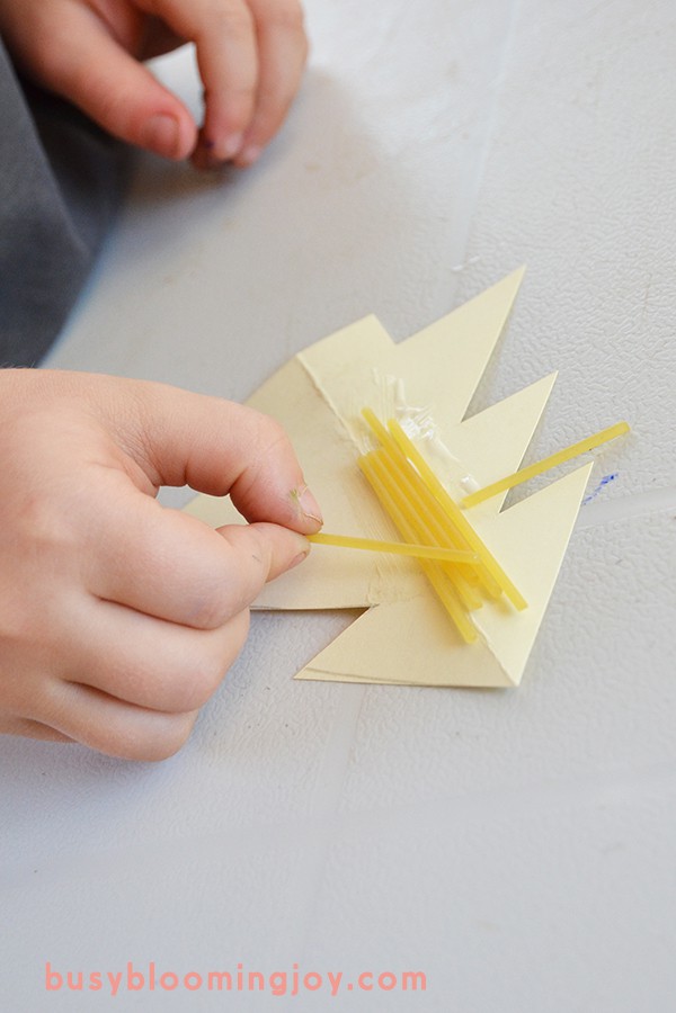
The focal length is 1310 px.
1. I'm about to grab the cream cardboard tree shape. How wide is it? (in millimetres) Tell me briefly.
95mm wide.
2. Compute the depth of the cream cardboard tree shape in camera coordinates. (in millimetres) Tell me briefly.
The depth is 341mm.
